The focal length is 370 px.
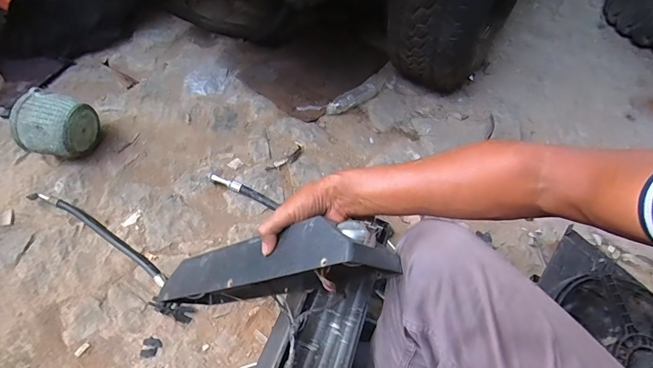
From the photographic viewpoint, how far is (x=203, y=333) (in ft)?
2.64

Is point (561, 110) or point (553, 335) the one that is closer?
point (553, 335)

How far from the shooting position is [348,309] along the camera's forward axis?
1.936 feet

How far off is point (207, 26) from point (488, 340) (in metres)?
1.54

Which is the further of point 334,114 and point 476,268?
point 334,114

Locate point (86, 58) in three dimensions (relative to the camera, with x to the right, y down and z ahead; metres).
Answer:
(-0.853, -0.445, 1.323)

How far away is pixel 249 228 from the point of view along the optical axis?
957 mm

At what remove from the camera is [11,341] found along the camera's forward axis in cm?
75.8

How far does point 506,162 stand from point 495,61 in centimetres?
128.5

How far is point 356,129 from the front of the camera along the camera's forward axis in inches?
47.98

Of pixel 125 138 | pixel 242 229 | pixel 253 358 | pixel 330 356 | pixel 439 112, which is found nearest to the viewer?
pixel 330 356

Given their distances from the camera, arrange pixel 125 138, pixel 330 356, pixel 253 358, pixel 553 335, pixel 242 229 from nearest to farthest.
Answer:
pixel 553 335, pixel 330 356, pixel 253 358, pixel 242 229, pixel 125 138

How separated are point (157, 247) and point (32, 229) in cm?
31.0

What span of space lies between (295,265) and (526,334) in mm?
241

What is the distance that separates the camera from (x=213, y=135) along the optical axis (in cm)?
115.7

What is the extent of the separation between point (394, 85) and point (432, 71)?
24.5 centimetres

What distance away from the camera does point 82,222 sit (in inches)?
36.59

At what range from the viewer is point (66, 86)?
123.9cm

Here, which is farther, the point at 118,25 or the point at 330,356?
the point at 118,25

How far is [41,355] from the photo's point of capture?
75.0 cm

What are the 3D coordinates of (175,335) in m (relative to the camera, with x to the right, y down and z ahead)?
(-0.322, 0.323, 0.794)

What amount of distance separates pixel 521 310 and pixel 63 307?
0.89 meters

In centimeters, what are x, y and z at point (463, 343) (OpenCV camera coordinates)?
(14.0, 16.4, 38.3)
